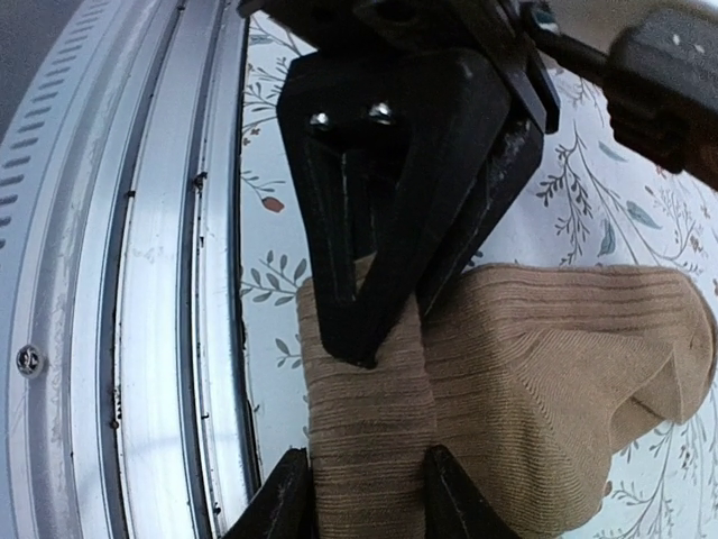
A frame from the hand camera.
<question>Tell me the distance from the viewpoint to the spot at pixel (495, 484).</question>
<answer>97 mm.</answer>
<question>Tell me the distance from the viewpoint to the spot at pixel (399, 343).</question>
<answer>97 mm.</answer>
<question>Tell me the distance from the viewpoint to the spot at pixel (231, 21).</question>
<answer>185 mm.</answer>
